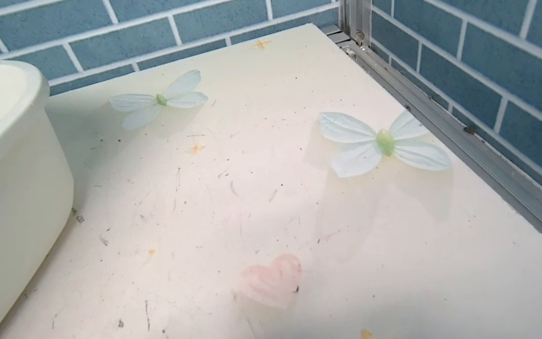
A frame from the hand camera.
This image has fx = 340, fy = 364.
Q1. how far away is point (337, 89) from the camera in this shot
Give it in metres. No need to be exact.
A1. Around 0.34 m.

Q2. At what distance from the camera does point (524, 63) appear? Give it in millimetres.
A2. It's 257 mm away.

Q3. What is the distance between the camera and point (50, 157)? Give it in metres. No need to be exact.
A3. About 0.22 m from the camera.

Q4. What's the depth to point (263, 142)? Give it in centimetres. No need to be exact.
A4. Somewhere near 29 cm.

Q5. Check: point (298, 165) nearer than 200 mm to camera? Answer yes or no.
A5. no

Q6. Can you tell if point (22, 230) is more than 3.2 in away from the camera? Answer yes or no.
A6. yes

